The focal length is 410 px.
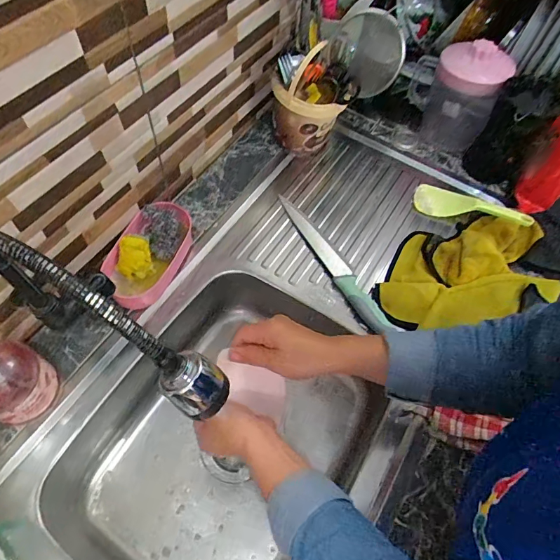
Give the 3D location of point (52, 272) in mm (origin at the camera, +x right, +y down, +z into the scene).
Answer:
(-159, -5, 288)

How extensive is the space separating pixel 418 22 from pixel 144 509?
104.5cm

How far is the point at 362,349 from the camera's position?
1.430ft

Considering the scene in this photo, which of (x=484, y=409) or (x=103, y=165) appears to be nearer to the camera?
(x=484, y=409)

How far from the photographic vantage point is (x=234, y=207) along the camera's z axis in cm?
73.9

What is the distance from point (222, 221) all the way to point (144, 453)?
1.257 ft

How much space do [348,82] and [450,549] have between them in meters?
0.648

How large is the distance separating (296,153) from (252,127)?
0.309 ft

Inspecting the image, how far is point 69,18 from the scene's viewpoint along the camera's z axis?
38.0 centimetres

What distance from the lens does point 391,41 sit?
674 mm

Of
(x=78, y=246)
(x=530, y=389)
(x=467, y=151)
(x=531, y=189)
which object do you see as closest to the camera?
(x=530, y=389)

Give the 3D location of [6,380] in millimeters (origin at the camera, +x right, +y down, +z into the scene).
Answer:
(-299, 110, 453)

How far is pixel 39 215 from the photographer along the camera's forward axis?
0.468 meters

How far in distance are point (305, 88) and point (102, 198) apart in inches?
13.99

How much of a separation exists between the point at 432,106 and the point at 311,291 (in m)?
0.437

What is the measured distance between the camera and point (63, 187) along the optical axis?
0.477 metres

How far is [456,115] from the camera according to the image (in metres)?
0.769

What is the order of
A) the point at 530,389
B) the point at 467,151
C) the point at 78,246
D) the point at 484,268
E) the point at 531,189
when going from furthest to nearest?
1. the point at 467,151
2. the point at 531,189
3. the point at 484,268
4. the point at 78,246
5. the point at 530,389

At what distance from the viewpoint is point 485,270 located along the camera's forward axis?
641 mm

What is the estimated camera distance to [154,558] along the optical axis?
56.6cm

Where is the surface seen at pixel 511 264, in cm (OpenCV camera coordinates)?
(37.1, -2.5, 66.1)

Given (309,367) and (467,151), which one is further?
(467,151)
